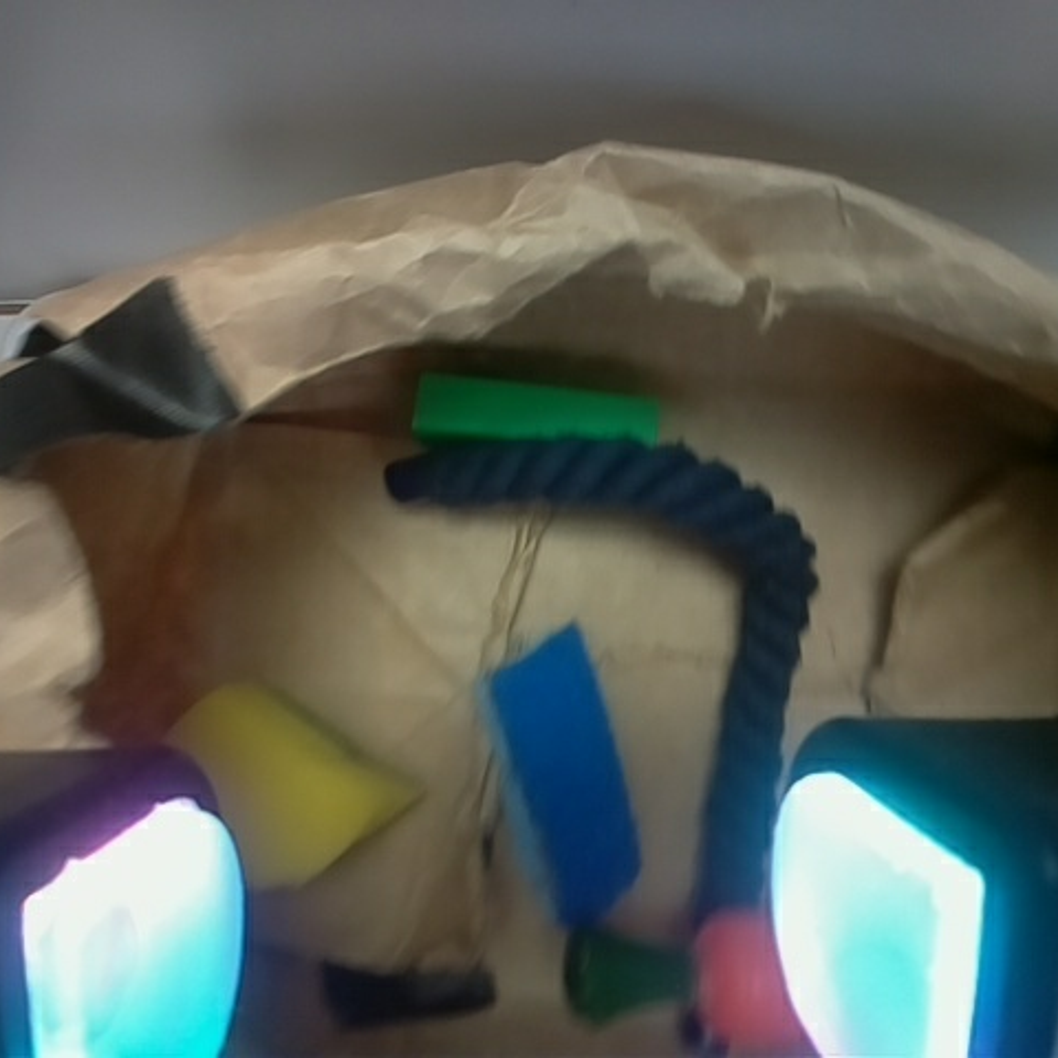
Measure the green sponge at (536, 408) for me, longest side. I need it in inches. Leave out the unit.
2.4
